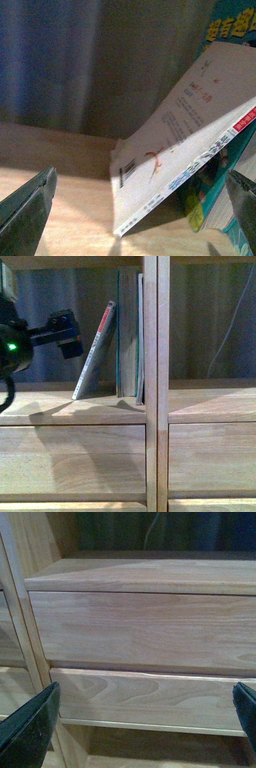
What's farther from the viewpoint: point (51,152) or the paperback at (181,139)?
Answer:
Point (51,152)
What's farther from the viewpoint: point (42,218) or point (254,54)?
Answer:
Point (254,54)
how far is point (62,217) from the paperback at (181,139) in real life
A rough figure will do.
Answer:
About 15 cm
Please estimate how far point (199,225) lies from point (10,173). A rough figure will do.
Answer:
About 23 cm
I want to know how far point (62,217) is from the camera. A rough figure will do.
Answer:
About 22 cm
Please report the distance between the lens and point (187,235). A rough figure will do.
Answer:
About 23 cm
